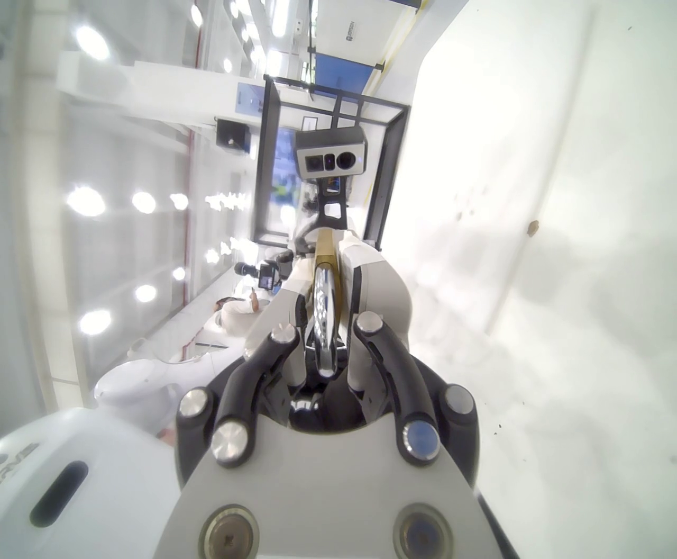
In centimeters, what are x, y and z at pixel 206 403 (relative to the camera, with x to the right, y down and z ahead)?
(-3.8, 3.8, 7.2)

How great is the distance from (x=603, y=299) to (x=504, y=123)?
211 mm

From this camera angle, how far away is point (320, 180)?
0.249 metres

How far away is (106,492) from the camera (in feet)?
0.771

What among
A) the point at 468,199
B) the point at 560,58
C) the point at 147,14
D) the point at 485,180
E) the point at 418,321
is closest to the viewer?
the point at 560,58

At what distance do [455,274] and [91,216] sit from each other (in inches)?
194.49

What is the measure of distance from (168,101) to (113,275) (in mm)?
2818

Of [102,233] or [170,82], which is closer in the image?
[170,82]

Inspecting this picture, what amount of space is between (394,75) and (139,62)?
333.4 cm

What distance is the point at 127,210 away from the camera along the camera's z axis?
3976 millimetres

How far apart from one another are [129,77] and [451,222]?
4.768m

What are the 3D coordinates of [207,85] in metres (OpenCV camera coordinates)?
(-1.807, -2.592, 3.384)

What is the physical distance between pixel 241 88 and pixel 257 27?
163.7cm

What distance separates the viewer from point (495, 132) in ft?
0.913

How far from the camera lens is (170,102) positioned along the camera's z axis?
3359 millimetres

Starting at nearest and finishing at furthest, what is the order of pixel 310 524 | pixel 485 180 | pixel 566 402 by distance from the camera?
pixel 310 524
pixel 566 402
pixel 485 180

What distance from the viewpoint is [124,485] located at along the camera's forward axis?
0.250 metres

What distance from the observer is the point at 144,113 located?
337.8cm

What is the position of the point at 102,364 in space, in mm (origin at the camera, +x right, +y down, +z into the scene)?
(-3867, 1527, 3951)

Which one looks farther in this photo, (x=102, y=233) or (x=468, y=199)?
(x=102, y=233)

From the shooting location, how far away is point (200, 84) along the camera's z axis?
336.4 cm

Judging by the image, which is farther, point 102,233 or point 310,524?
point 102,233

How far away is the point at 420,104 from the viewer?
51.4 cm
